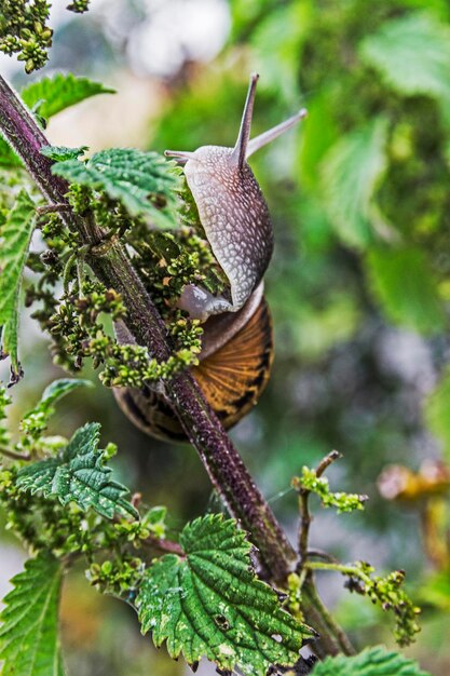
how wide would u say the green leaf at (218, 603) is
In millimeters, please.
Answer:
24 mm.
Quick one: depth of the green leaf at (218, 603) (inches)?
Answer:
8.1 in.
